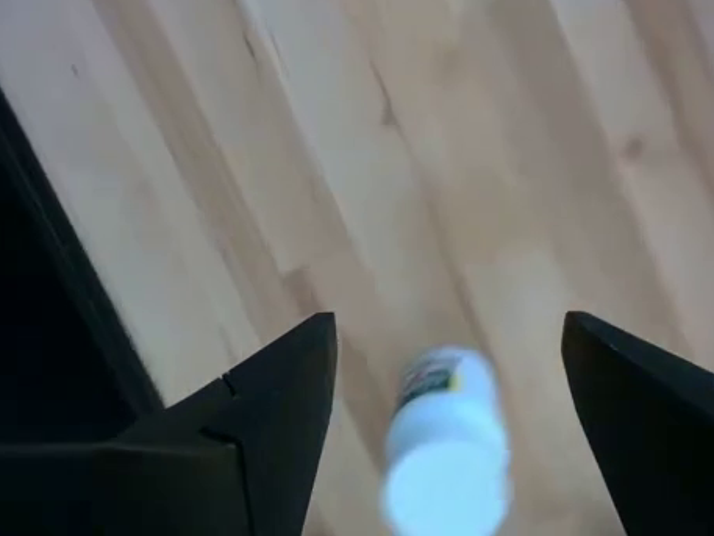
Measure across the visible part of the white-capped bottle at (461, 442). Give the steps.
True size ~ 4.5 cm
Opposite edges: (386, 442), (506, 442)
Apparent size = 506 - 386 = 120 px
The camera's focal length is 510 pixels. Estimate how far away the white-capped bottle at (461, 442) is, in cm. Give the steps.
Distance = focal length * true size / apparent size = 510 * 4.5 / 120 = 19.1 cm
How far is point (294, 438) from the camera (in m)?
0.076
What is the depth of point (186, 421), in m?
0.061
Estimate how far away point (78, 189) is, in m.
0.271
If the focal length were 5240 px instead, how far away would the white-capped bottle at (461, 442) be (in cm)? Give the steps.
Distance = focal length * true size / apparent size = 5240 * 4.5 / 120 = 196.5 cm
